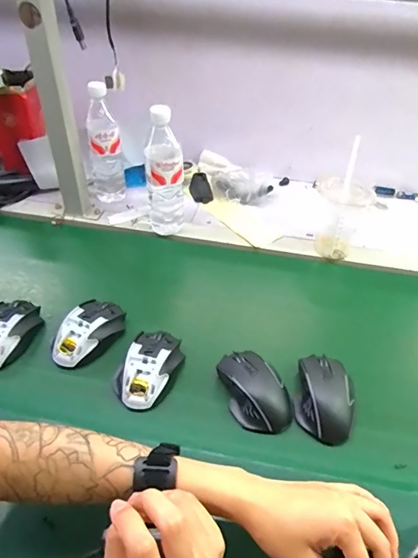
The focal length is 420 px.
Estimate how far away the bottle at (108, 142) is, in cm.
84.3
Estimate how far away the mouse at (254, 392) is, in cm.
53.7
